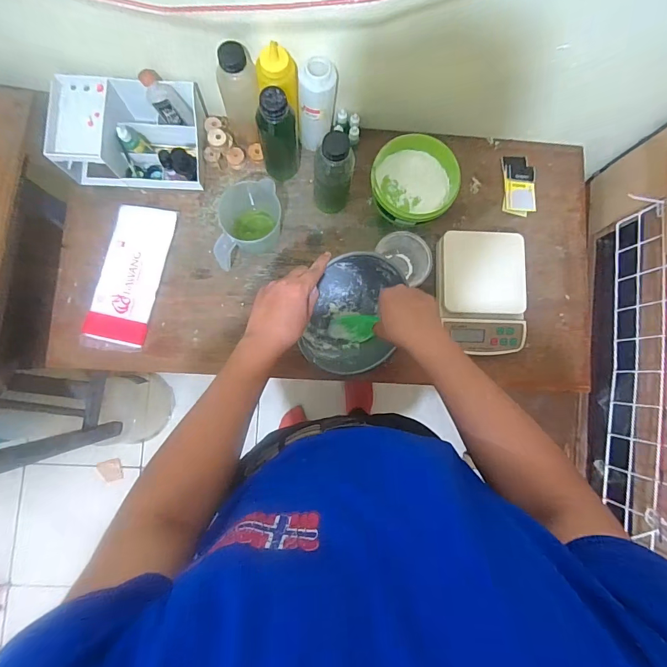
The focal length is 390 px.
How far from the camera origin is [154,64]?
0.652 meters

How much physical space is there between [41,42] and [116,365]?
53.7 centimetres

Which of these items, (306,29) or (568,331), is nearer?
(306,29)

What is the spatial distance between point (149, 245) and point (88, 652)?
63.3 centimetres

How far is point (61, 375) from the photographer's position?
100.9 centimetres

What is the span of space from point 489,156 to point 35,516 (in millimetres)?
1759

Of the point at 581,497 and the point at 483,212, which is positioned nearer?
the point at 581,497

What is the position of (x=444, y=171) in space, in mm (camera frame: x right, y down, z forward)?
(206, -302, 731)

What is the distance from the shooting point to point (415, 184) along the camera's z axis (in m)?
0.752

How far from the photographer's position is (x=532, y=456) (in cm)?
40.6

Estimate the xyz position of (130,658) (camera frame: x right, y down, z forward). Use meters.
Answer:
(-0.107, 0.172, 0.207)

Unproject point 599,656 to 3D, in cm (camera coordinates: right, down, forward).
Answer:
(13.2, 16.0, 19.4)

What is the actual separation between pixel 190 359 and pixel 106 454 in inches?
38.02

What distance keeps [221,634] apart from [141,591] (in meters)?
0.111

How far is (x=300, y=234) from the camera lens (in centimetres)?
75.1

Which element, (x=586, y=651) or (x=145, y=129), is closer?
(x=586, y=651)

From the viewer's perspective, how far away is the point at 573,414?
848mm

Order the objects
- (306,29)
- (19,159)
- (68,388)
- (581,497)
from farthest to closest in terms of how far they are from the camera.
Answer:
1. (68,388)
2. (19,159)
3. (306,29)
4. (581,497)

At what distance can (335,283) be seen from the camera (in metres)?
0.689

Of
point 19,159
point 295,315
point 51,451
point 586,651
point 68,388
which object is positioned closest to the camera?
point 586,651

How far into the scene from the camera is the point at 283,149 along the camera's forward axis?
0.652 metres

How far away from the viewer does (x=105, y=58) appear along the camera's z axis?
2.142ft

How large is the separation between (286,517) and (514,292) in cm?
58.1
